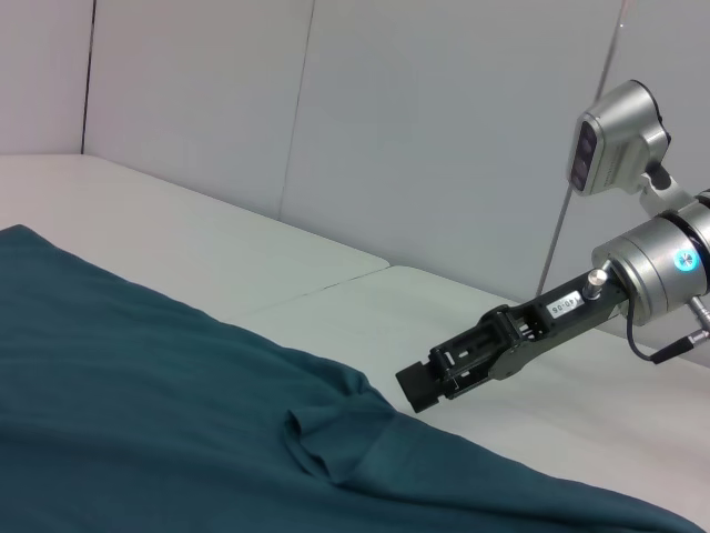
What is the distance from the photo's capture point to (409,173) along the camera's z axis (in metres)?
0.868

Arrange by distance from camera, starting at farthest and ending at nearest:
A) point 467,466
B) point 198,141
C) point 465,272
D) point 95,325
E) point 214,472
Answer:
point 198,141 > point 465,272 > point 95,325 > point 467,466 > point 214,472

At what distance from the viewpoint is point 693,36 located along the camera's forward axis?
69.3 cm

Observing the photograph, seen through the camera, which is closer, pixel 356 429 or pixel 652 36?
pixel 356 429

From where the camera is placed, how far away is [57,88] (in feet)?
3.439

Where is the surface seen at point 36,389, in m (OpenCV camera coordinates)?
(-0.190, 0.072, 0.418)

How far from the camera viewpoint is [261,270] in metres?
0.739

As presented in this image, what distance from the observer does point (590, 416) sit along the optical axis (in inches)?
21.62

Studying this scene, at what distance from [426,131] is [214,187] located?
0.349 metres

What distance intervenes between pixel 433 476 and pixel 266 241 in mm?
502

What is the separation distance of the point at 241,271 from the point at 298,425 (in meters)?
0.327

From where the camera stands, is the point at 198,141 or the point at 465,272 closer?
the point at 465,272

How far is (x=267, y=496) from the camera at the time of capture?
0.360m

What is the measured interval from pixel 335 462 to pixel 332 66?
630 mm

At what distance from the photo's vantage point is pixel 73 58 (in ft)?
3.473

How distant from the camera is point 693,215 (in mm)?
453

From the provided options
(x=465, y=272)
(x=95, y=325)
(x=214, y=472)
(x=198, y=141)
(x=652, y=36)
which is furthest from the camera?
(x=198, y=141)

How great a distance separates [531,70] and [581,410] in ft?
1.330

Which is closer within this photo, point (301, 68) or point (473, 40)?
point (473, 40)

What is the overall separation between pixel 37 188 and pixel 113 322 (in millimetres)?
425

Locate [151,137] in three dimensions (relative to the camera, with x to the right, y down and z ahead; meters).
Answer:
(-0.306, -0.209, 1.060)

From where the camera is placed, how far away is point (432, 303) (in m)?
0.751

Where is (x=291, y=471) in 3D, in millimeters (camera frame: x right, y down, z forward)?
(-31, 111, 375)
